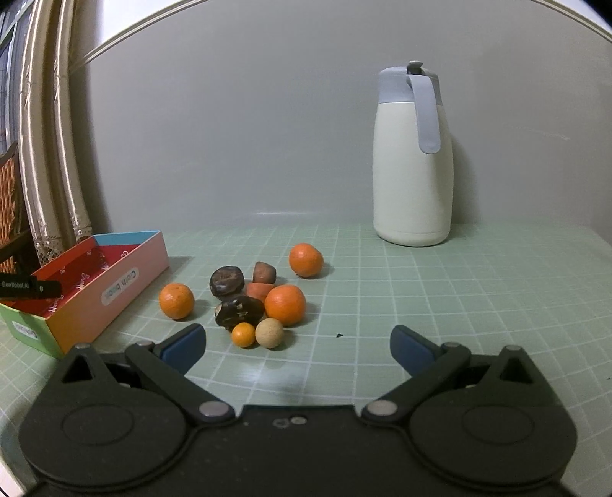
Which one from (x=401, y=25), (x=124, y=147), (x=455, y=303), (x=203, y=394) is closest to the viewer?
(x=203, y=394)

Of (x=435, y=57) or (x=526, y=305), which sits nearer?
(x=526, y=305)

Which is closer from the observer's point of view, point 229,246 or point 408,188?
point 408,188

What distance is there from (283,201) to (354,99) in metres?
0.240

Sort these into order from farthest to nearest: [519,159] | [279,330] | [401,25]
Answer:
[519,159], [401,25], [279,330]

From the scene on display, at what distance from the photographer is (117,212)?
66.8cm

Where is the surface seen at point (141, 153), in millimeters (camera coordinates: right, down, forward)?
(-382, -258, 579)

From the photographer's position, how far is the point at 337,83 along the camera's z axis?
438 millimetres

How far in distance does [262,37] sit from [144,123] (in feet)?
1.110

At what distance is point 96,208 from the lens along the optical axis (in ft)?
2.223

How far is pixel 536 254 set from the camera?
1.077 ft

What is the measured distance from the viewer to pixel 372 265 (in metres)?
0.358

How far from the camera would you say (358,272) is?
34.2cm

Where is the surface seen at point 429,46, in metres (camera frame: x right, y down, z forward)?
(0.234, -0.383, 0.364)

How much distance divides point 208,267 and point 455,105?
0.500 m

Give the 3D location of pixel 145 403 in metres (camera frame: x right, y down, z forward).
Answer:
(-0.035, 0.033, 0.052)

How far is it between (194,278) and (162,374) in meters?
0.316

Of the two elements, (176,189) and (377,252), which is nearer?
(377,252)

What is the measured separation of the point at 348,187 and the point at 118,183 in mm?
592

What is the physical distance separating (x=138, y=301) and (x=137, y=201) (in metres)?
0.433

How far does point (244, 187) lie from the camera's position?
0.560 meters

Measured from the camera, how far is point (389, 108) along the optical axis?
338 mm

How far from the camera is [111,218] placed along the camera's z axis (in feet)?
2.242
